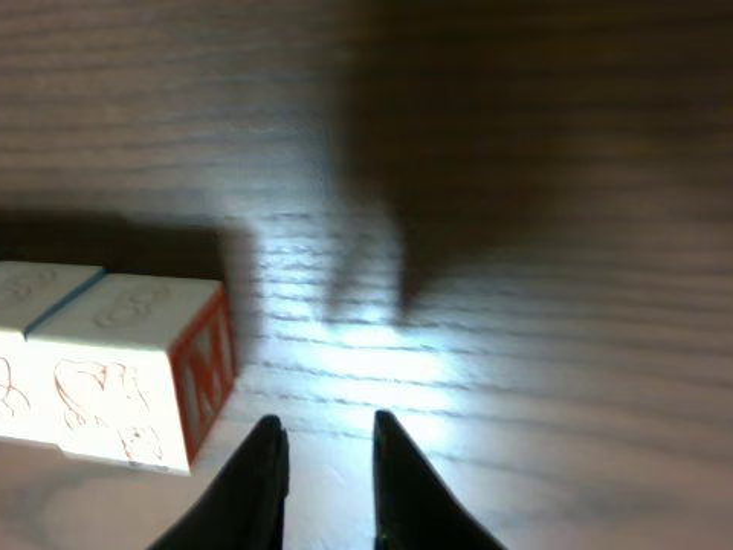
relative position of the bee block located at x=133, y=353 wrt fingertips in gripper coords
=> I'd say 3.4 cm to the left, 2.0 cm up and 0.5 cm forward.
